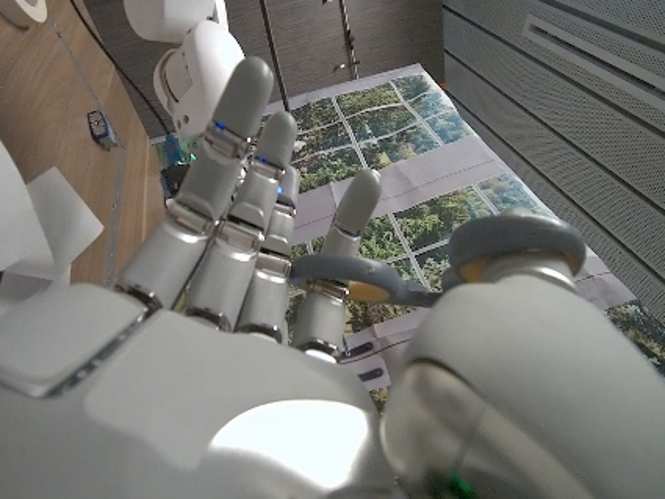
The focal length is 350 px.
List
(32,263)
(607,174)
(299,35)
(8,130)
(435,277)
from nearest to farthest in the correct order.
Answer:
(32,263) < (8,130) < (435,277) < (607,174) < (299,35)

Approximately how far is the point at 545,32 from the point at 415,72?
77.8 centimetres

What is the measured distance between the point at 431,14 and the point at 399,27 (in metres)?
0.205

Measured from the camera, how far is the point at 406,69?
119.6cm

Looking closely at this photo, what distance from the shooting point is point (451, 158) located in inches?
34.84

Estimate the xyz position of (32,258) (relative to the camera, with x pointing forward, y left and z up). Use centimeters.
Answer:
(25.5, 23.2, -0.7)

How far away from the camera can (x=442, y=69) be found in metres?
2.225

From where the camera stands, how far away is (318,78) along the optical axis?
1963 mm

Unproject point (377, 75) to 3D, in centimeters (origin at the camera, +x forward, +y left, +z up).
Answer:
(119.9, -15.1, 54.6)

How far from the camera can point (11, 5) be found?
1.278 feet

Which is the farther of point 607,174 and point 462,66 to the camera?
point 462,66

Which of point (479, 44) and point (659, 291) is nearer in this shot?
point (659, 291)

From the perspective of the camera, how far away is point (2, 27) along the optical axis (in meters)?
0.384

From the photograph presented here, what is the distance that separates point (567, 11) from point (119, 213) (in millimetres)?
1721

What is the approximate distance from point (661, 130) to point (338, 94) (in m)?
1.075

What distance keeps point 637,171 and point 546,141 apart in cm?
41.0

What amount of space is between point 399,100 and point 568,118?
91.0 centimetres

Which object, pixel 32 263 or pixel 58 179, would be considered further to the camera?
pixel 58 179

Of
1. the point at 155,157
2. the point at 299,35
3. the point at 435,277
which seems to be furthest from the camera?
the point at 299,35

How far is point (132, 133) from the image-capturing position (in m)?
0.758

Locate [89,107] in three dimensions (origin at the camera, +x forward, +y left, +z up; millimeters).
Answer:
(568, 413, 223)

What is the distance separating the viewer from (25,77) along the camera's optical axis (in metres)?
0.405

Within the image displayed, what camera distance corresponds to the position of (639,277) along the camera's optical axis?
143.4 centimetres
